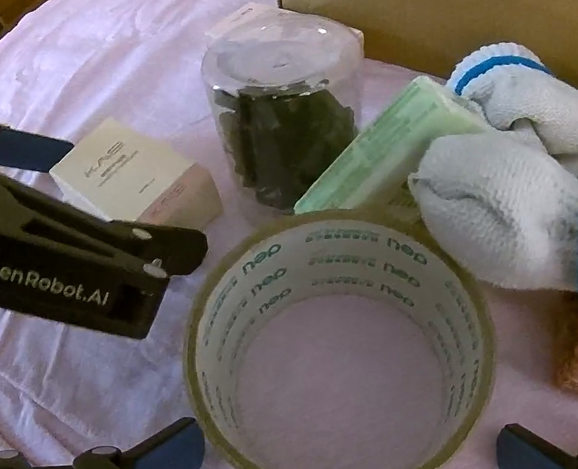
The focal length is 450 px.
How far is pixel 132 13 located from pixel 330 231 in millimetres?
287

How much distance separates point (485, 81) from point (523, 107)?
24mm

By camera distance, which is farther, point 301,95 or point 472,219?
point 301,95

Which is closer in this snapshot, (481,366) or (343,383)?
(481,366)

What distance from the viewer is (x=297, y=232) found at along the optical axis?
0.429ft

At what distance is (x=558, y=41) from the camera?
0.563 ft

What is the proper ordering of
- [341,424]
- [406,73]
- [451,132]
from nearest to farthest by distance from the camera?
[451,132] → [341,424] → [406,73]

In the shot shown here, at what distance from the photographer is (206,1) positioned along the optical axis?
0.305 metres

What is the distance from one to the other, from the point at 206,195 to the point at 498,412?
0.138 m

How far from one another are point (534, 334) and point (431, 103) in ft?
0.306

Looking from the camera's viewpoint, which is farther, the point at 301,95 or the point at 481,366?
the point at 301,95

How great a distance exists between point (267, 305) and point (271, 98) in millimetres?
69

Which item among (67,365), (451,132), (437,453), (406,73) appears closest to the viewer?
(437,453)

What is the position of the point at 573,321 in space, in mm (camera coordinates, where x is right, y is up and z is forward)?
(96, -26, 130)

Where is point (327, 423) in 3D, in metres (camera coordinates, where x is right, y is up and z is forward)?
(0.012, -0.062, 0.140)

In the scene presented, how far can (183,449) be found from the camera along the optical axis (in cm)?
10.9

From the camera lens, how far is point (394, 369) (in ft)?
0.484

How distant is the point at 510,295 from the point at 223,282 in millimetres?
107

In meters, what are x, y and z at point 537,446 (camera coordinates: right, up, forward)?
(0.060, -0.050, 0.088)

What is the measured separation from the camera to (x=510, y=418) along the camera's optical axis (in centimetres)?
13.1

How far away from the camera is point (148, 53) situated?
0.891 ft

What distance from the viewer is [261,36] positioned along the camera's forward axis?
14.2 centimetres

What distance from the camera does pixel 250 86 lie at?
130 mm
